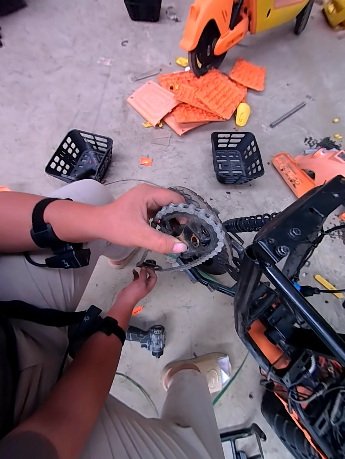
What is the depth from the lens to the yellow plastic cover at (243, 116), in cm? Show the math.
Edge pixels: (245, 102), (239, 127)
Physical span across the line of sight: about 17.6 cm
Apparent span = sqrt((245 - 239)^2 + (127 - 102)^2) = 26 px
Focal length: about 160 px
Distance = focal length * physical span / apparent span = 160 * 17.6 / 26 = 108.3 cm
